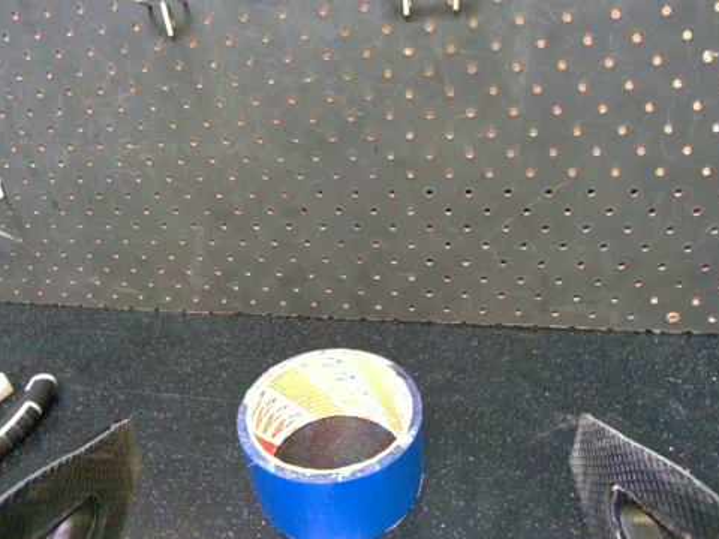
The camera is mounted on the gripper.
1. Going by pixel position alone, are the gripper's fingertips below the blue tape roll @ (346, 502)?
Nope.
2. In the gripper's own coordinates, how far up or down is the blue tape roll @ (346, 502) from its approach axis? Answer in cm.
Shift 11.4 cm down.
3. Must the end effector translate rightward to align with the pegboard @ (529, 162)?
yep
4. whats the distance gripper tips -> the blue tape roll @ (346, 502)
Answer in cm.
13.2 cm from the fingertips.
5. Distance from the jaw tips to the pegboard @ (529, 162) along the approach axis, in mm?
That'd be 237 mm.
